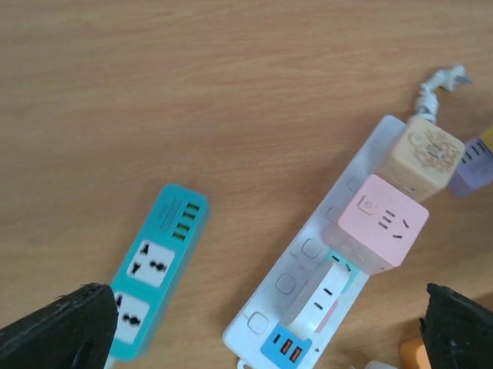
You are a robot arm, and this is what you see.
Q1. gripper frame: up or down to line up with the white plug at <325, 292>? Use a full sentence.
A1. In gripper coordinates, pointing straight at the white plug at <325, 292> requires the gripper to move down.

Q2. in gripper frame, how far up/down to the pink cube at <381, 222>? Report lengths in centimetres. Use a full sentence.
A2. The gripper's vertical error to the pink cube at <381, 222>, expressed in its own frame, is 6.8cm down.

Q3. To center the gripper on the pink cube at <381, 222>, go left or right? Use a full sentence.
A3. To center on the pink cube at <381, 222>, the arm must translate right.

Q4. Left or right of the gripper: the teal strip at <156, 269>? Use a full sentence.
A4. Relative to my fingers, the teal strip at <156, 269> is on my left.

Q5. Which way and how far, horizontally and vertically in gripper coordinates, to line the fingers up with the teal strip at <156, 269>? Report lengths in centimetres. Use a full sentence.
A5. Aligning the claw with the teal strip at <156, 269> in gripper coordinates takes 10.2cm left and 12.4cm down.

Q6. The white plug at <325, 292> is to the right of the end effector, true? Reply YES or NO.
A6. YES

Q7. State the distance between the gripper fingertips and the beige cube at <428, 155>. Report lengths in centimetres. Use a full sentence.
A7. The gap from the gripper tips to the beige cube at <428, 155> is around 25.0cm.

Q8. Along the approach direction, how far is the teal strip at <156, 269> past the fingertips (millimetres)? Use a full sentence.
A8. The along-axis distance from the fingertips to the teal strip at <156, 269> works out to 161mm.

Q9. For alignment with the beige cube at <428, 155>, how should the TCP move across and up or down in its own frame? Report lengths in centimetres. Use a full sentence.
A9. In the gripper frame, pointing the fingers straight at the beige cube at <428, 155> calls for a shift of 14.1cm right and 2.8cm down.

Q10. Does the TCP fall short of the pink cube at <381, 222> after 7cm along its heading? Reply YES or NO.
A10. YES

